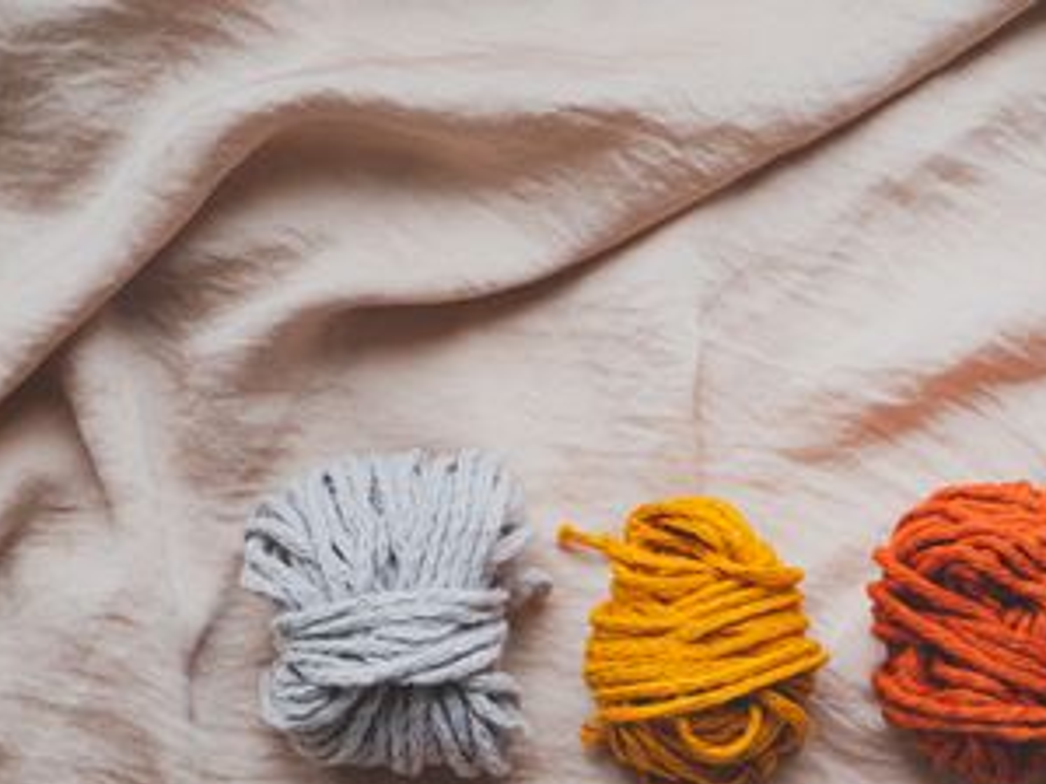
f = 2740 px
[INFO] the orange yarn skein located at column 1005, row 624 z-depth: 68.3 cm.
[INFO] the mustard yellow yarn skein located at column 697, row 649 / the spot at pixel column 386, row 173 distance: 15.7 cm.
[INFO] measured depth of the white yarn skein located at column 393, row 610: 68.1 cm.
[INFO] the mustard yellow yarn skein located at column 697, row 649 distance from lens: 68.7 cm.
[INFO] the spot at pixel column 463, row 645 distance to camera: 68.5 cm.
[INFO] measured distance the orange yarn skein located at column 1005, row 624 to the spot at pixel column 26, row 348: 26.2 cm.
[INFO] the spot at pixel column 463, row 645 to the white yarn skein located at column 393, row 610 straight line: 1.9 cm.
